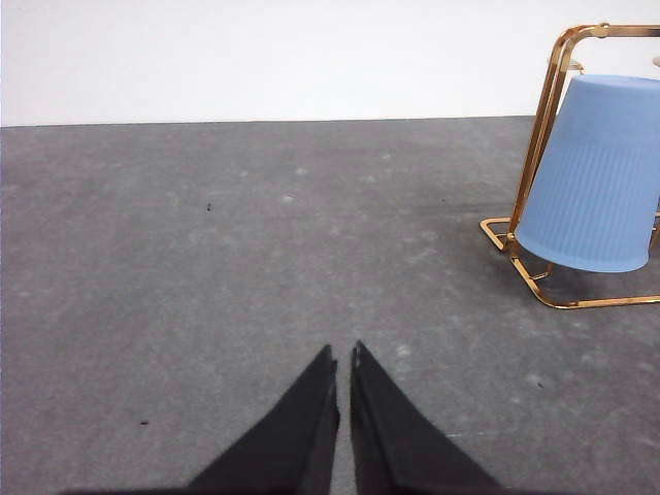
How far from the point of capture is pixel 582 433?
24.4 centimetres

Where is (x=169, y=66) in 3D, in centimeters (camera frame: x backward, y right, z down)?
(-65.0, -24.0, -24.9)

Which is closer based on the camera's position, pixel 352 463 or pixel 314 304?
pixel 352 463

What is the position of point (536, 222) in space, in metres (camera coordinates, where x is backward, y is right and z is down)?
(-0.314, 0.129, -0.016)

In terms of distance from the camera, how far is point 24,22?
0.60m

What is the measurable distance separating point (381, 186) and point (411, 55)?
0.893ft

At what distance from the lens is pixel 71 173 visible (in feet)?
1.71

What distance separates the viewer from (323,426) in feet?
0.29

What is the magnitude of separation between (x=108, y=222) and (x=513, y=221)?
1.157 ft

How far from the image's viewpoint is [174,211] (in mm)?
447

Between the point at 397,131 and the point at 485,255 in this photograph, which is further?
the point at 397,131

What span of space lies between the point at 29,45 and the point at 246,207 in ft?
1.39

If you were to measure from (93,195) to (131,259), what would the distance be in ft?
0.47

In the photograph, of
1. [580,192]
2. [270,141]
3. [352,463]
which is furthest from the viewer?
[270,141]

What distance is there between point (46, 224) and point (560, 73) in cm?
43.3

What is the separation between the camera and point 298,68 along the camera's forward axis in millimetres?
667

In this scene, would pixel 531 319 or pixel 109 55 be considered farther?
pixel 109 55

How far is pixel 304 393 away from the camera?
9.7 cm

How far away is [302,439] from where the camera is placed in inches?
3.17

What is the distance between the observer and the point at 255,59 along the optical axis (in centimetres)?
65.5

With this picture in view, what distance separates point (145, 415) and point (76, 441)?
3.3 centimetres

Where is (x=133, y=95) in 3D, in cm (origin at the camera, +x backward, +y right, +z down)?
(-66.4, -29.5, -21.3)

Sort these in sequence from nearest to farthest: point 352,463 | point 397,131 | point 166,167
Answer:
point 352,463
point 166,167
point 397,131
